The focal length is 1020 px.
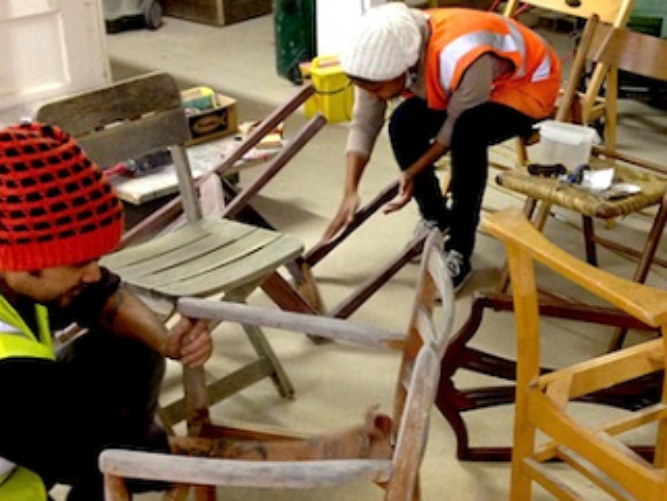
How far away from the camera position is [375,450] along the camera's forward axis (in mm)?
1564

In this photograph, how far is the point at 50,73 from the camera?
4.21m

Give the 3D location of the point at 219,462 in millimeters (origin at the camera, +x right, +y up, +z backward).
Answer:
(-145, -271, -1310)

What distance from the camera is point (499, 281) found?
3202 millimetres

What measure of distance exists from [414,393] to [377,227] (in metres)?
2.35

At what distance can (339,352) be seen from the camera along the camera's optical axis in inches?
113

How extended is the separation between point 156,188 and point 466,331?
1.69 metres

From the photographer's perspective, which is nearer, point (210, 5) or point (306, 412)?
point (306, 412)

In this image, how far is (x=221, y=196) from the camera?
296 centimetres

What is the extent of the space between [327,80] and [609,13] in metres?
1.41

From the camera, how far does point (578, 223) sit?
3.67 meters

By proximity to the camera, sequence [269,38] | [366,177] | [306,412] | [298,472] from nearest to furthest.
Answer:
1. [298,472]
2. [306,412]
3. [366,177]
4. [269,38]

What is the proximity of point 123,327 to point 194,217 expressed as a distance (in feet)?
2.57

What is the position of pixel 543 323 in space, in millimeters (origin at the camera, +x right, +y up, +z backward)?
(628, -218, -3012)

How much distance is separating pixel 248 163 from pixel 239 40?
2.57 meters

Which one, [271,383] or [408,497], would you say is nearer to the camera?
[408,497]

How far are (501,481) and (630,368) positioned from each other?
54cm

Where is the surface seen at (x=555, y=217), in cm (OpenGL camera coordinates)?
(82, 12, -373)

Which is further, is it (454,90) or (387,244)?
(387,244)

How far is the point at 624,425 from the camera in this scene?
200 centimetres

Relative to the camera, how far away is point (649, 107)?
492cm

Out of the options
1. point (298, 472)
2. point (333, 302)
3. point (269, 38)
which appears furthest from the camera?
point (269, 38)

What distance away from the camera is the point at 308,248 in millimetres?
3428
